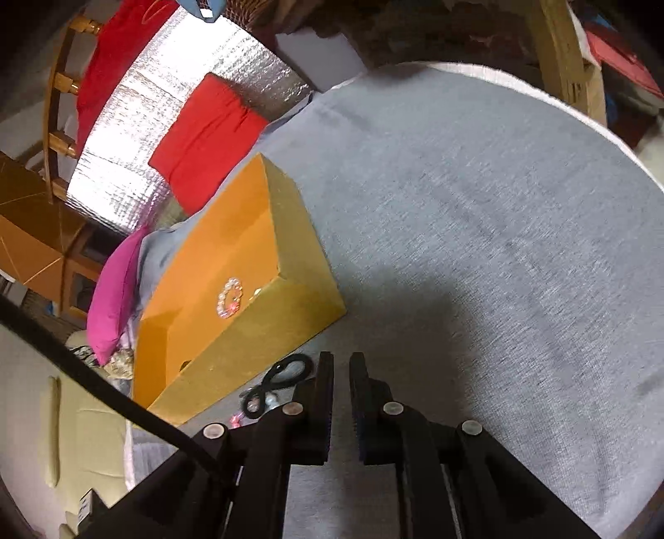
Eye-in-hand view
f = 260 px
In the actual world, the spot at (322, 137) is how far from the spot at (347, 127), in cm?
About 4.3 cm apart.

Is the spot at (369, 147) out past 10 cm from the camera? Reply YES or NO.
YES

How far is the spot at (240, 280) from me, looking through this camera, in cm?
I'd say 26.5 cm.

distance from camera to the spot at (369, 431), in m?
Its depth is about 0.071 m.

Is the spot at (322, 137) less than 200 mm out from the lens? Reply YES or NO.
NO

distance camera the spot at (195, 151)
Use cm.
Its depth is about 63.8 cm.

